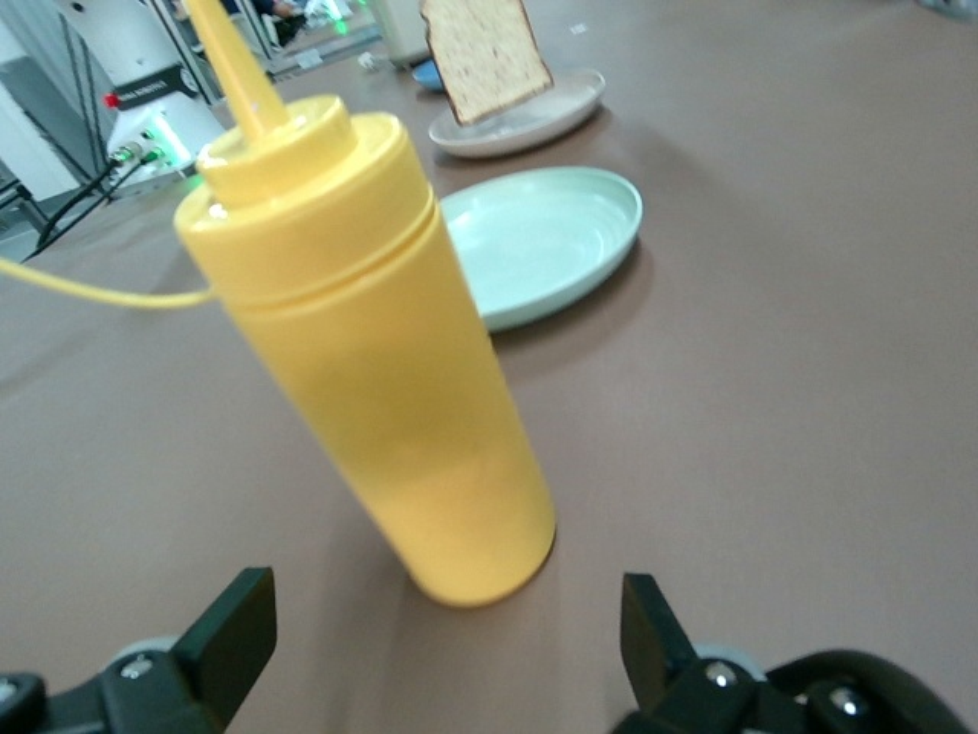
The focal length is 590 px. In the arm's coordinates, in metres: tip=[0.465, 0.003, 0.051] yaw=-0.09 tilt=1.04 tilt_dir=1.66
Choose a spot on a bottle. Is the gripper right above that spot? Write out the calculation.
Bottle: pixel (375, 367)
Going straight down, the gripper lands at: (512, 675)
Gap right in the picture ≈ 0.000 m
Gap up in the picture ≈ 0.026 m
Picture right, in the arm's axes = (cos(yaw), sin(yaw)) = (cos(-0.09), sin(-0.09)) = (0.996, -0.090)
Picture up, in the arm's axes = (-sin(yaw), cos(yaw)) = (0.090, 0.996)
Move = gap right · picture right + gap up · picture up = 0.000 · (0.996, -0.090) + 0.026 · (0.090, 0.996) = (0.002, 0.026) m
Goal = tip + move = (0.465, 0.003) + (0.002, 0.026) = (0.467, 0.029) m
Length of the move = √(0.002² + 0.026²) = 0.026 m
Lined up (within 0.02 m)? 0.026 ≥ 0.02, so no
